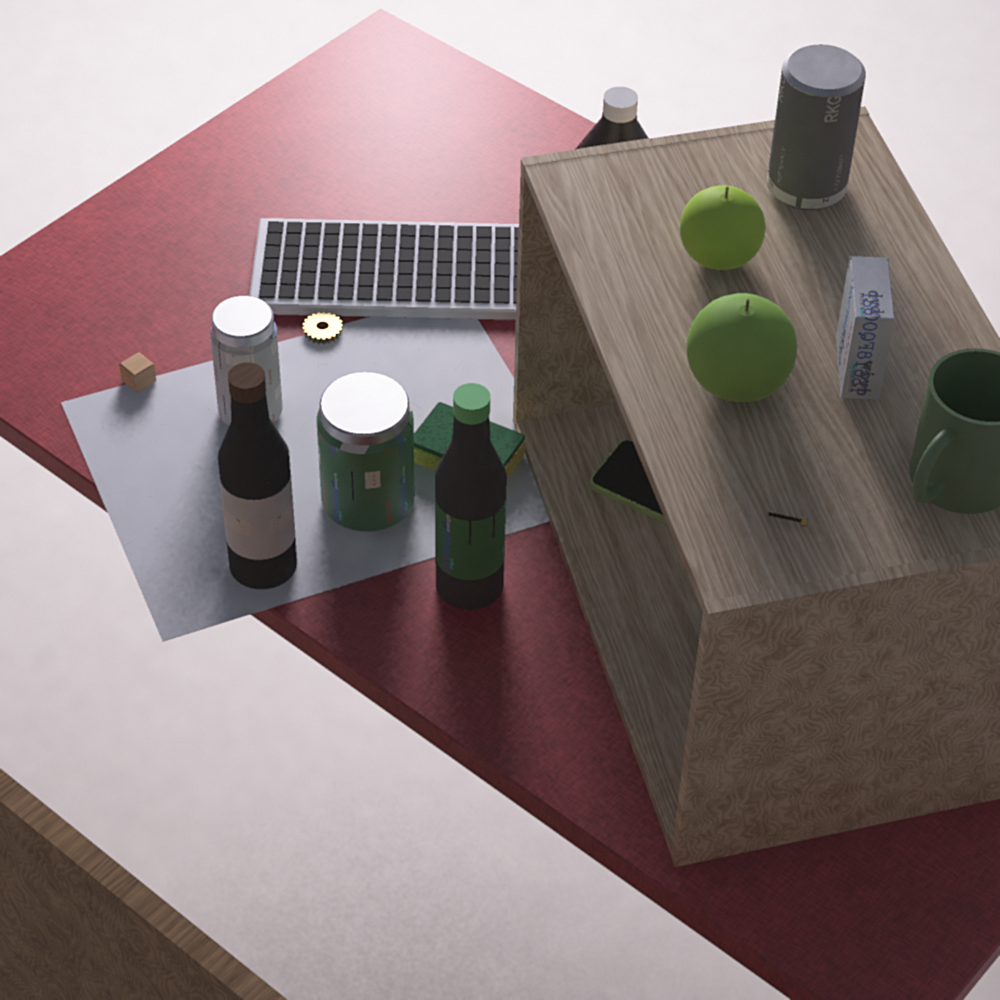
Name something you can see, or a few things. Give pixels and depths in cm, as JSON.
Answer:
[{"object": "can", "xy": [815, 126], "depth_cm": 179.2}, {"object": "jar", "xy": [242, 342], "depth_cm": 202.6}]

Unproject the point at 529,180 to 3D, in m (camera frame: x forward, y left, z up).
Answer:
(1.883, -0.024, 0.264)

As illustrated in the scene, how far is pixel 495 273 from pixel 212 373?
29.8 centimetres

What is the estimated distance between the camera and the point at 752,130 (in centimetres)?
192.7

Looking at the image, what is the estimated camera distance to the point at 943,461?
160.8 cm

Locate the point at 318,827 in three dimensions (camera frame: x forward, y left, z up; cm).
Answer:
(276.9, 22.0, -39.8)

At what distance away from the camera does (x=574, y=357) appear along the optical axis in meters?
2.07

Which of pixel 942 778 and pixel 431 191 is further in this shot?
pixel 431 191

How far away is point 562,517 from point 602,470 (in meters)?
0.06

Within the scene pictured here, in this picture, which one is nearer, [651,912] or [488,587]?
[488,587]

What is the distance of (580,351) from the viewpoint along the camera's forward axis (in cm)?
206.8

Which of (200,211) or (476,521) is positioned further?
(200,211)

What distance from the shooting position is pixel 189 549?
6.606 ft

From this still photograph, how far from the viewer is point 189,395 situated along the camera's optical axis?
2.14 m

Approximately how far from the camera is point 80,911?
171.2 cm

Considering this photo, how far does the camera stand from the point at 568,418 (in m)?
2.12

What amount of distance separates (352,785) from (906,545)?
52.20 inches

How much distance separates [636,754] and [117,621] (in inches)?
50.17
